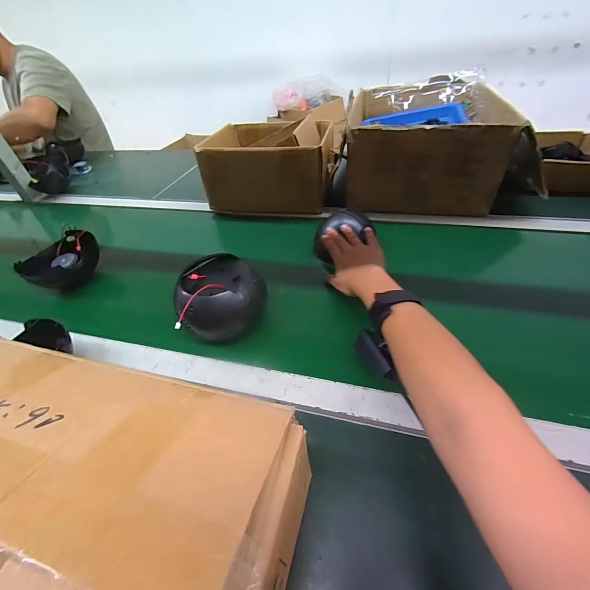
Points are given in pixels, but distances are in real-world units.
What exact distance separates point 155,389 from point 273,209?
56.0cm

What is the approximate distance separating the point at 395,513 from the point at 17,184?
3.813 ft

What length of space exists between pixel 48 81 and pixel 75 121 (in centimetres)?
14.5

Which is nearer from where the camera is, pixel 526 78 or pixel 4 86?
pixel 4 86

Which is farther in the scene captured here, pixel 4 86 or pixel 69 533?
pixel 4 86

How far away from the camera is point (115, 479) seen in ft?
0.556

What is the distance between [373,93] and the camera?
0.858m

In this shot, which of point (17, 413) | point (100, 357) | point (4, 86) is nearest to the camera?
point (17, 413)

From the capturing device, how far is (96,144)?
132.2 cm

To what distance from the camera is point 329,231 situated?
53.8cm

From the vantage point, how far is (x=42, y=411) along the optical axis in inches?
8.35

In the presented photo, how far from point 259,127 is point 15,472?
833 millimetres

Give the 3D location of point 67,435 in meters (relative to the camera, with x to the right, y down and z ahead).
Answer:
(-0.145, 0.090, 0.194)

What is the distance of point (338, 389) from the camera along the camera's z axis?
14.76 inches

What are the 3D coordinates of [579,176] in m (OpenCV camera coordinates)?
(0.660, -0.276, 0.703)

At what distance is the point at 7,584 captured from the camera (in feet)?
0.507

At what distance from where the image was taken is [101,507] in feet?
0.512

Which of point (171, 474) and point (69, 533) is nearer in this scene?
point (69, 533)

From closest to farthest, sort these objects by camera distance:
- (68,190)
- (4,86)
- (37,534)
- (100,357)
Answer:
(37,534) < (100,357) < (68,190) < (4,86)

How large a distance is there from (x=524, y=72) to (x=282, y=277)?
1.911 metres

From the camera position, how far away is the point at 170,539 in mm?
146

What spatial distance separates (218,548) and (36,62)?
1.611m

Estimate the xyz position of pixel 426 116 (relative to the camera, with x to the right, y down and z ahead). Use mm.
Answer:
(357, -483, 822)
